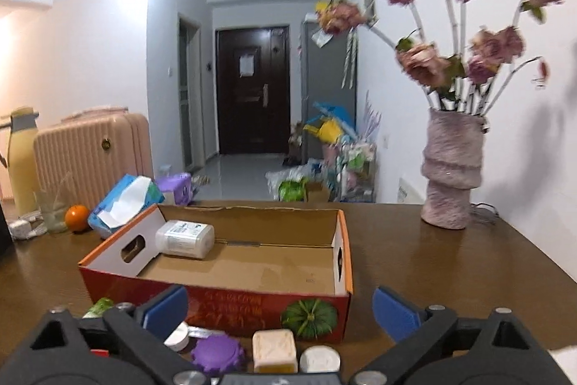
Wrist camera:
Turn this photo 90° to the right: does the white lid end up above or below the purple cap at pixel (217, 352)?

below

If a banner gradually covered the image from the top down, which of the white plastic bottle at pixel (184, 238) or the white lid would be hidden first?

the white plastic bottle

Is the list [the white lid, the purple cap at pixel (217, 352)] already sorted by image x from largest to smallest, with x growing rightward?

yes

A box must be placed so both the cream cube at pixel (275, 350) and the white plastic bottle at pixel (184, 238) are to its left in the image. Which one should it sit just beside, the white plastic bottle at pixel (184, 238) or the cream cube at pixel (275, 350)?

the cream cube

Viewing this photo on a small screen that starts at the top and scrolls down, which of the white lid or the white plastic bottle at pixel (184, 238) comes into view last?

the white lid

